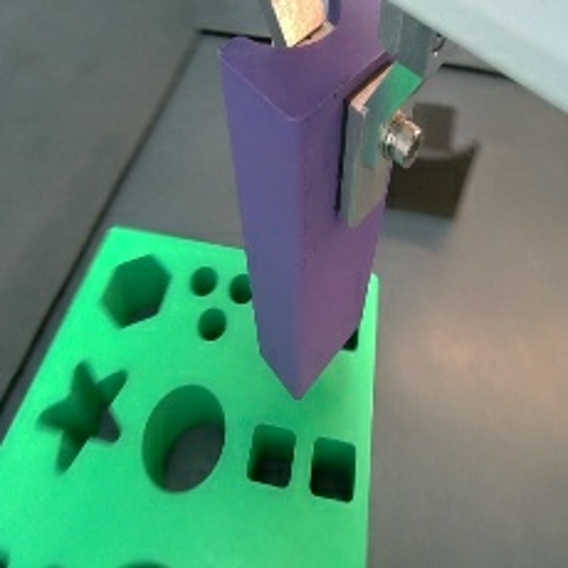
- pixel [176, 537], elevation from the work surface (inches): 2.0
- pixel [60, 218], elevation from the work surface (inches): 1.4
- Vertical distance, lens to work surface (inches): 11.7
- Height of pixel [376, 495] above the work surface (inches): 0.0
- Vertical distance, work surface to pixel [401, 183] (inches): 1.1
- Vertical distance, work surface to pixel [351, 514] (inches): 2.0
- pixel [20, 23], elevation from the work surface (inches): 5.7
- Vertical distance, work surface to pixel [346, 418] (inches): 1.9
